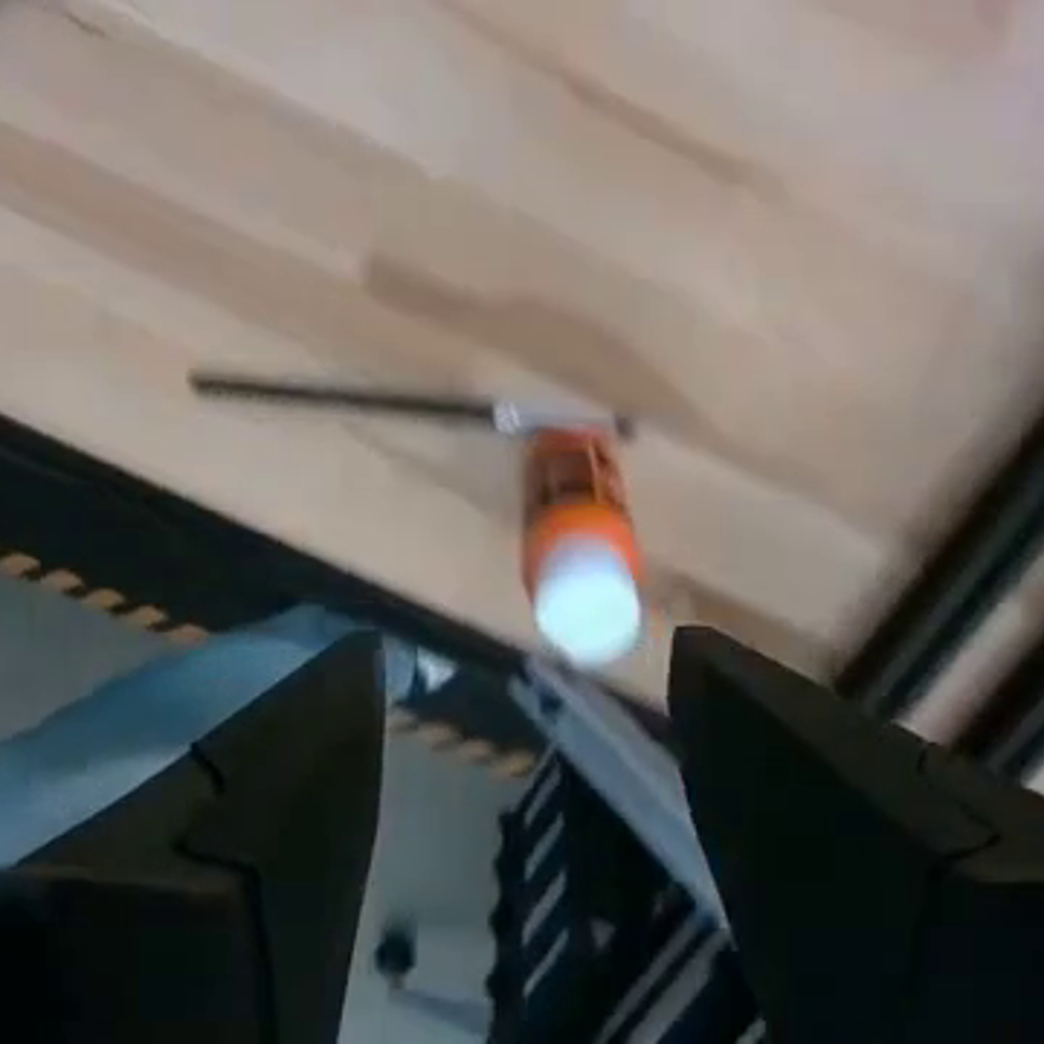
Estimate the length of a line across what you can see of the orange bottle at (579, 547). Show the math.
Physical size ~ 3.0 cm
Edge pixels: (525, 550), (635, 544)
Size in pixels = sqrt((635 - 525)**2 + (550 - 544)**2) = 110 px
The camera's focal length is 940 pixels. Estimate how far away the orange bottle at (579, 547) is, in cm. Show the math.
Depth = focal length * physical size / size in pixels = 940 * 3.0 / 110 = 25.6 cm
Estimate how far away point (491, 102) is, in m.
0.285
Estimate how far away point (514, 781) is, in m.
1.424
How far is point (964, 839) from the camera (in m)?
0.060
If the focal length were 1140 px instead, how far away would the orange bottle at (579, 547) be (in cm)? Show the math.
Depth = focal length * physical size / size in pixels = 1140 * 3.0 / 110 = 31.1 cm
